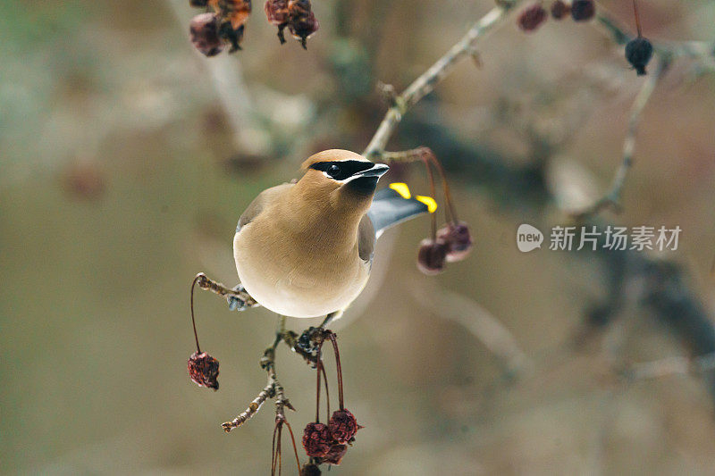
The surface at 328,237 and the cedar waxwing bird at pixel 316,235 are 4mm apart.
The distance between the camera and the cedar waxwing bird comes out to 340mm.
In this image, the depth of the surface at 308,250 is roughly 342mm.
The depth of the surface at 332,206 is 336mm.
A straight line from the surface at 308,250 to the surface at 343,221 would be 15mm long.
